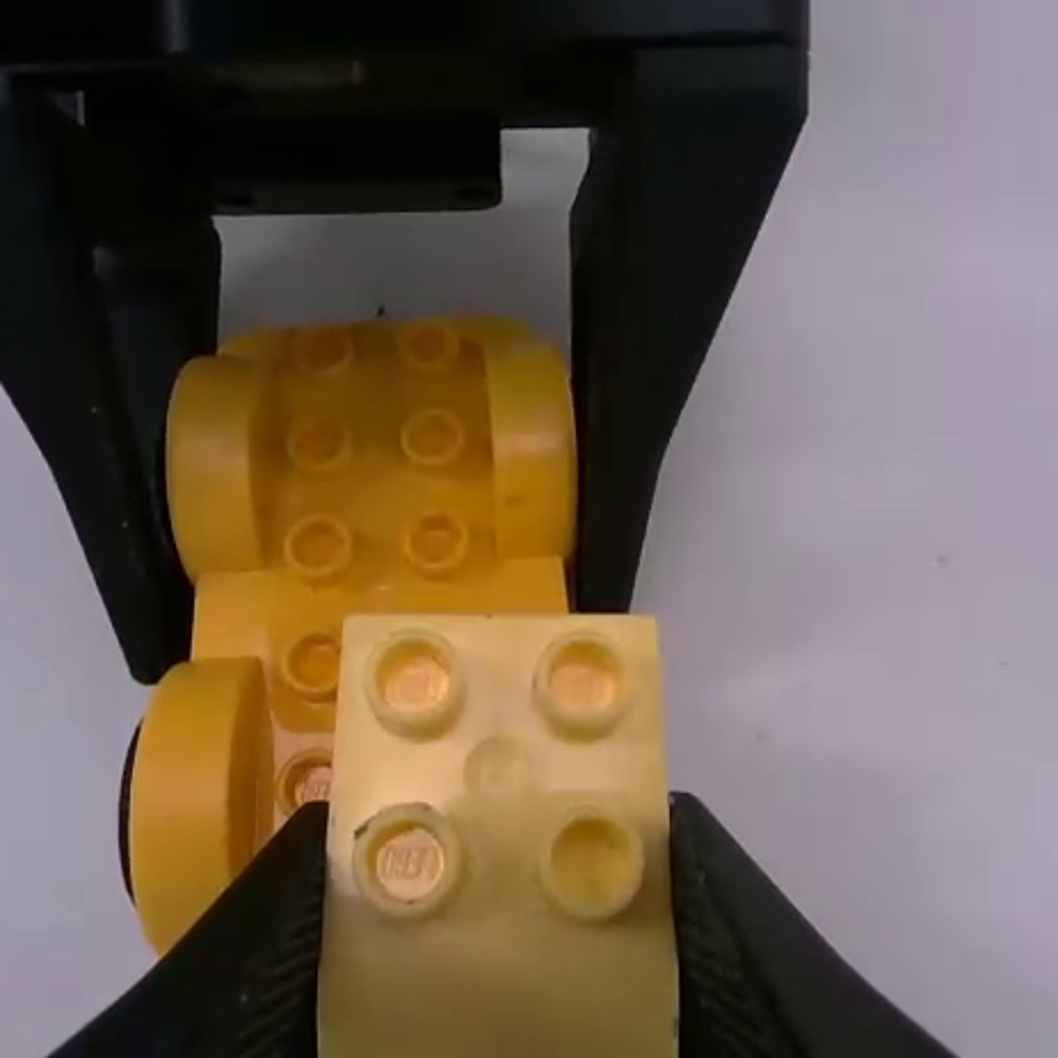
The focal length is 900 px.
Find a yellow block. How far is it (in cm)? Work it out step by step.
Position in the image: (499, 922)
Edge pixels: (330, 836), (666, 836)
Size in pixels = 666 − 330 = 336 px
True size ≈ 3.1 cm
Depth = focal length × true size ÷ size in pixels = 900 × 3.1 ÷ 336 = 8.3 cm
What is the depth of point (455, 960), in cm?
7.8
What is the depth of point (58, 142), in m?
0.10
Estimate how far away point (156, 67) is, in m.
0.10
